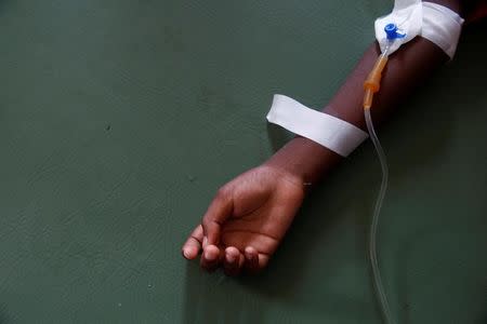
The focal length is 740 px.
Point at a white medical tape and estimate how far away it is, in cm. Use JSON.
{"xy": [316, 125], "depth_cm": 69.7}
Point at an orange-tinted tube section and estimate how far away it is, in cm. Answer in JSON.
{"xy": [373, 81], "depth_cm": 67.2}
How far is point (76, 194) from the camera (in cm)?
71.0
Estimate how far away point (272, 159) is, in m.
0.70
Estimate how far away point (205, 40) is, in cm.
74.2
